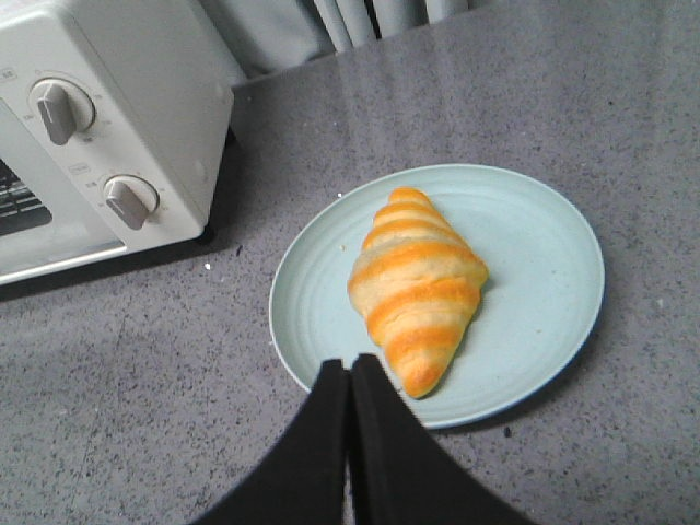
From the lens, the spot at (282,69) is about 648 mm away.
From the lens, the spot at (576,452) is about 261 mm away.
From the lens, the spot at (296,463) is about 74 mm away.
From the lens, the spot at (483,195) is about 380 mm away.
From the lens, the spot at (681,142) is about 382 mm away.
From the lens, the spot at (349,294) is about 332 mm away.
